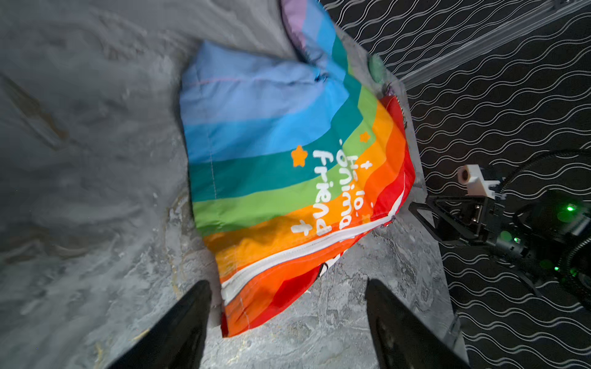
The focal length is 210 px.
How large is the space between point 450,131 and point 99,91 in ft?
2.797

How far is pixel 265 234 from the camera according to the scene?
7.90 inches

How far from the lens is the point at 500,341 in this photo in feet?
1.842

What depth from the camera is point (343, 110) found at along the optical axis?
282mm

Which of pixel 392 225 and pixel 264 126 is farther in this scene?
pixel 392 225

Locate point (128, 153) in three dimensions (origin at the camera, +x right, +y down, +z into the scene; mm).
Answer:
(-131, -16, 165)

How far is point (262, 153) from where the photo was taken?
0.689 ft

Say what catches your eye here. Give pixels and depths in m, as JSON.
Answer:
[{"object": "white zipper tape", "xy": [304, 252], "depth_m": 0.227}]

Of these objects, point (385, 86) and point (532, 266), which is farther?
point (385, 86)

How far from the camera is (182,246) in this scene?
0.178 m

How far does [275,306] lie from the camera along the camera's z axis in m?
0.201

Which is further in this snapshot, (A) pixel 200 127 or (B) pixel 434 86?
(B) pixel 434 86

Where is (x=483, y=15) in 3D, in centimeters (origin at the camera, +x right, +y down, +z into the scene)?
(50.5, -39.2, 53.8)

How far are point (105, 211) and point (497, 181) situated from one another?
21.31 inches

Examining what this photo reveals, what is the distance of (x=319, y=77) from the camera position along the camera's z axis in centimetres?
26.0

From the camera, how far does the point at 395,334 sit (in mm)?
80

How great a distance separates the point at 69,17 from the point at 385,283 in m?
0.515
